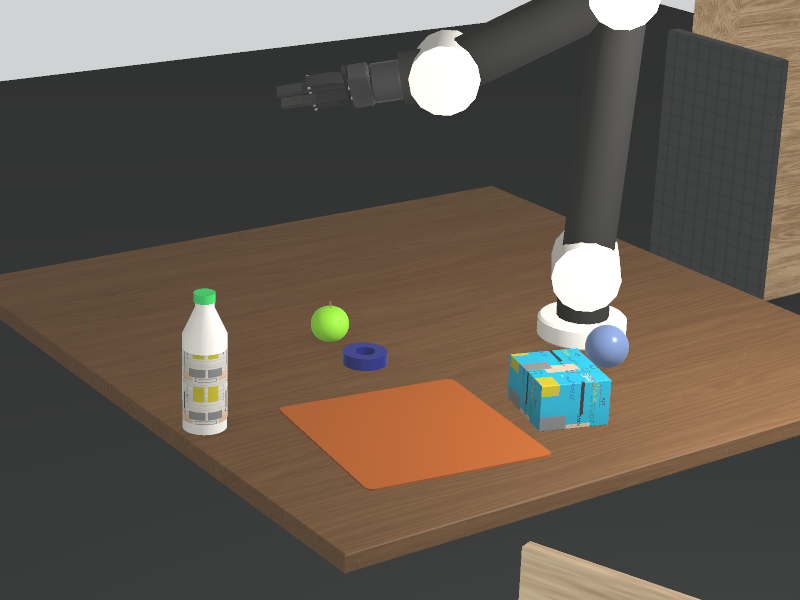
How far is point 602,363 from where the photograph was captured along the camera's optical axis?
2.934m

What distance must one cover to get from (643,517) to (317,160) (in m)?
2.607

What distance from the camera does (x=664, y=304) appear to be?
323.4cm

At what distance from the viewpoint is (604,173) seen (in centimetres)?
295.0

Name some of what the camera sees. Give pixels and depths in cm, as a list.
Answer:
- ball [606,346]: 292.1 cm
- box [559,389]: 271.4 cm

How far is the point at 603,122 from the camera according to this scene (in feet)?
9.585

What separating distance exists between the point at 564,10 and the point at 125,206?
3.050 metres

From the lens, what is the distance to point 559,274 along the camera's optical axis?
2.992 meters

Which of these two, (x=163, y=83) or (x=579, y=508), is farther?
(x=163, y=83)

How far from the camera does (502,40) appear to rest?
9.531 ft

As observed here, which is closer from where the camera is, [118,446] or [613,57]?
[613,57]

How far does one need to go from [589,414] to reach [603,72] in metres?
0.527

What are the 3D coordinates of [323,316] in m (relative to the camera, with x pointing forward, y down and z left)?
(2.995, 0.026, 0.118)

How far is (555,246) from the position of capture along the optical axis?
10.068 feet

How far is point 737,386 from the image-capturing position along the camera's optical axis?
2.910 m

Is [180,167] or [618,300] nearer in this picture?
[618,300]

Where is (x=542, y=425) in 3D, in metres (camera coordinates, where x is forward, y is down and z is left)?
(2.726, 0.177, -0.201)

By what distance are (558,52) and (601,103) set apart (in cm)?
497.3
